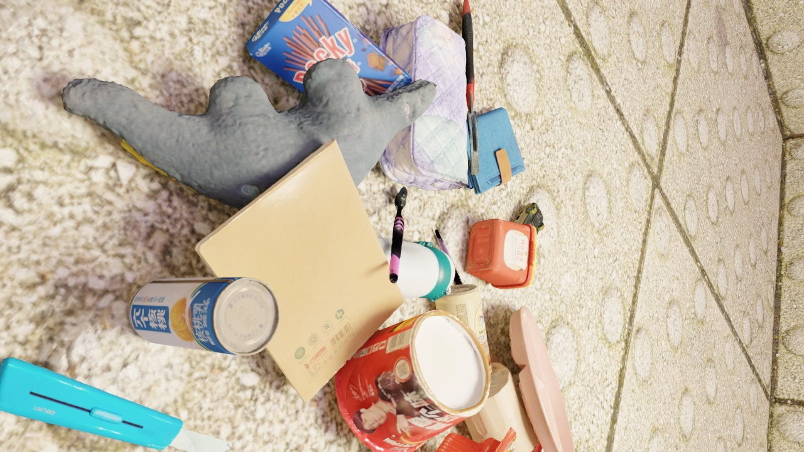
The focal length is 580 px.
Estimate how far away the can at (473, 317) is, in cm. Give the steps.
Opposite edges: (434, 301), (490, 356)
Real size parallel to the image plane ≈ 10.0 cm
Size in the image = sqrt((490 - 434)^2 + (356 - 301)^2) = 78 px
Distance = focal length * real size / size in the image = 580 * 10.0 / 78 = 74.4 cm
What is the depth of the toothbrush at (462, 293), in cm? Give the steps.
Opposite edges: (435, 230), (486, 348)
Real size parallel to the image plane ≈ 17.4 cm
Size in the image = sqrt((486 - 435)^2 + (348 - 230)^2) = 129 px
Distance = focal length * real size / size in the image = 580 * 17.4 / 129 = 78.2 cm
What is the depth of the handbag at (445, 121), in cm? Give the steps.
Opposite edges: (423, 15), (428, 190)
Real size parallel to the image plane ≈ 21.3 cm
Size in the image = sqrt((428 - 423)^2 + (190 - 15)^2) = 175 px
Distance = focal length * real size / size in the image = 580 * 21.3 / 175 = 70.6 cm
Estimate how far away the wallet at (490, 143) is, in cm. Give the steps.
Opposite edges: (496, 108), (496, 186)
Real size parallel to the image plane ≈ 11.2 cm
Size in the image = 186 - 108 = 78 px
Distance = focal length * real size / size in the image = 580 * 11.2 / 78 = 83.3 cm
